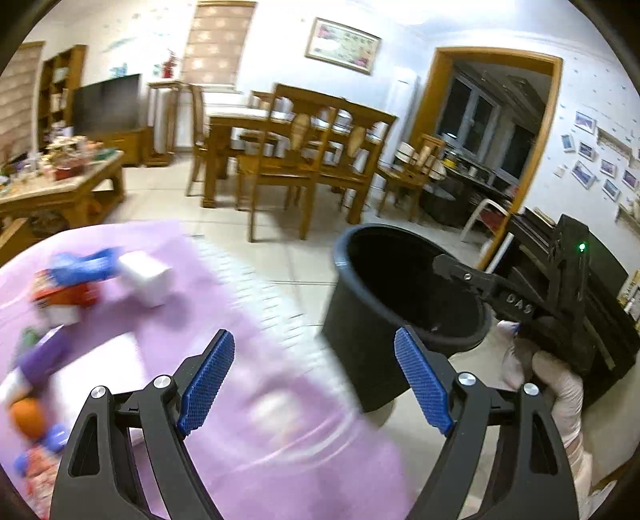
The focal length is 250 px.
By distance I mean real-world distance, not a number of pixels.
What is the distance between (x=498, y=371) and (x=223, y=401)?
63.25 inches

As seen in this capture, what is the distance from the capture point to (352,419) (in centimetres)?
14.9

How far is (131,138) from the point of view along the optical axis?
201.7cm

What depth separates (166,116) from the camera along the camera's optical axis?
2184 millimetres

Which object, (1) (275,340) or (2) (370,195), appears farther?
(2) (370,195)

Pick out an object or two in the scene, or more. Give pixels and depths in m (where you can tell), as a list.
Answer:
- round black plastic trash bin [400,304]: 0.502 m
- blue crumpled wrapper [86,262]
- white boxy block [146,276]: 0.184 m

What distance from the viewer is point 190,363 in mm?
83

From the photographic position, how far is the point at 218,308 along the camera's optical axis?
0.686 feet

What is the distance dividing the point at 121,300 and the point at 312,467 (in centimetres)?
22.6

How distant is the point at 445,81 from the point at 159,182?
3973mm

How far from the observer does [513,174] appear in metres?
3.601

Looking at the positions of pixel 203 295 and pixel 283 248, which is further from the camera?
pixel 283 248

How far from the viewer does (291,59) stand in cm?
234.1

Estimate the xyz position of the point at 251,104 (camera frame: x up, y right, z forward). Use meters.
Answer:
(2.036, -0.804, 2.529)

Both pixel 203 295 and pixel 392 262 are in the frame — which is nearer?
pixel 203 295

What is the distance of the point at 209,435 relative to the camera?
12.7 cm

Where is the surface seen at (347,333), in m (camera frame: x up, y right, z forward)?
(-0.089, 0.043, 0.320)

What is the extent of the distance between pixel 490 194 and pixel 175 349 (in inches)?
162.11
